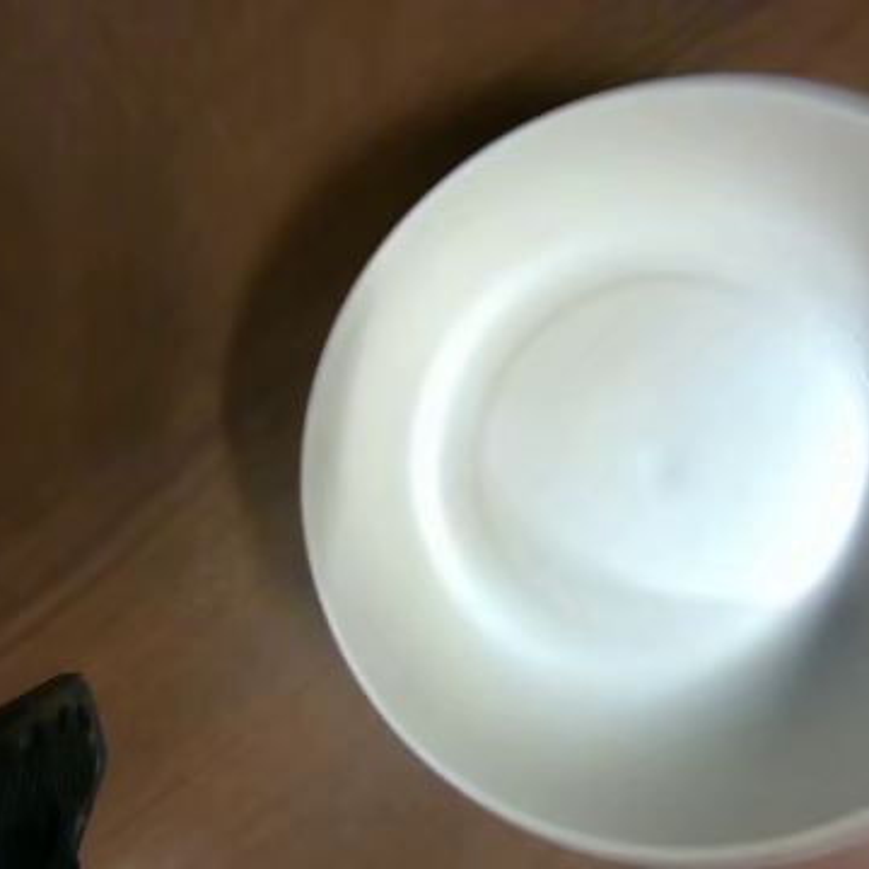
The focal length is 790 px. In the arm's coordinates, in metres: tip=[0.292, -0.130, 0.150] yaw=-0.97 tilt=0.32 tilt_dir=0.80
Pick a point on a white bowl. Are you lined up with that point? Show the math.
White bowl: pixel (701, 457)
Going straight down, the gripper lands at: (511, 484)
Offset right in the image: about 0.060 m
Offset up in the image: about 0.010 m
Image right, in the arm's axes = (cos(yaw), sin(yaw)) = (cos(-0.97), sin(-0.97)) = (0.565, -0.825)
Image up, in the arm's axes = (-sin(yaw), cos(yaw)) = (0.825, 0.565)
Move = offset right * image right + offset up * image up = 0.060 * (0.565, -0.825) + 0.010 * (0.825, 0.565) = (0.042, -0.044) m
Target = tip + move = (0.292, -0.130) + (0.042, -0.044) = (0.334, -0.174) m
Length of the move = sqrt(0.042^2 + (-0.044)^2) = 0.061 m
Lined up (within 0.02 m)? 0.061 >= 0.02, so no
